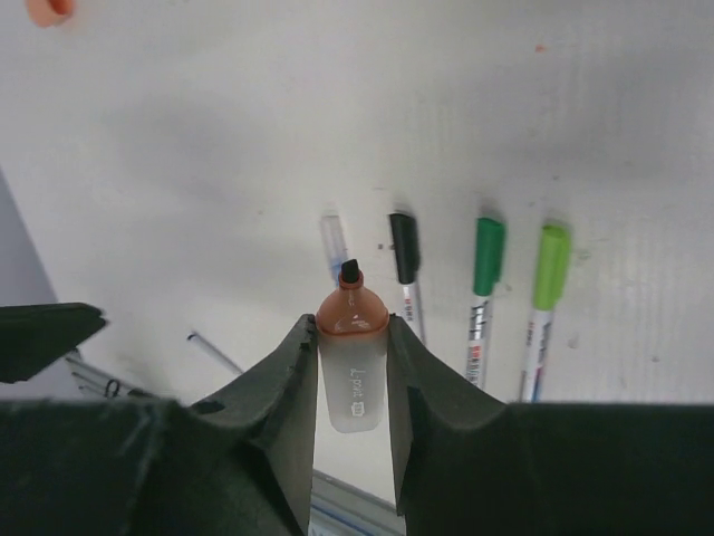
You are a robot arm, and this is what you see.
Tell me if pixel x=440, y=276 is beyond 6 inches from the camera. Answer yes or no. Yes.
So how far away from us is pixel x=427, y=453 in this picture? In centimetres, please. 6.1 centimetres.
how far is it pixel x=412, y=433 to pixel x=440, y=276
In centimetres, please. 18.5 centimetres.
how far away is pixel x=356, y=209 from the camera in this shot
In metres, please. 0.269 metres.
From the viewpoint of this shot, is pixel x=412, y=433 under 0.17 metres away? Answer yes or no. Yes.
